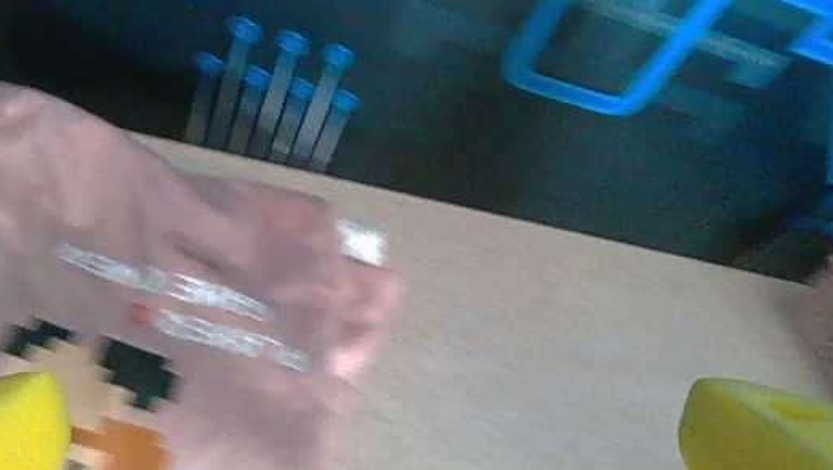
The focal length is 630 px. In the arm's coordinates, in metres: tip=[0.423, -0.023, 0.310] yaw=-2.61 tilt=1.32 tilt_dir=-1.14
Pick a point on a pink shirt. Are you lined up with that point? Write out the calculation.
Pink shirt: at (172, 292)
Going straight down, the gripper lands: below the image
Gap right in the image ≈ -0.034 m
Gap up in the image ≈ 0.164 m
Image right, in the arm's axes = (cos(yaw), sin(yaw)) = (cos(-2.61), sin(-2.61)) = (-0.862, -0.507)
Image up, in the arm's axes = (-sin(yaw), cos(yaw)) = (0.507, -0.862)
Move = gap right × image right + gap up × image up = -0.034 × (-0.862, -0.507) + 0.164 × (0.507, -0.862) = (0.112, -0.124) m
Target = tip + move = (0.423, -0.023) + (0.112, -0.124) = (0.535, -0.147) m
Length of the move = √(0.112² + (-0.124)²) = 0.167 m
Lined up (within 0.02 m)? 0.167 ≥ 0.02, so no
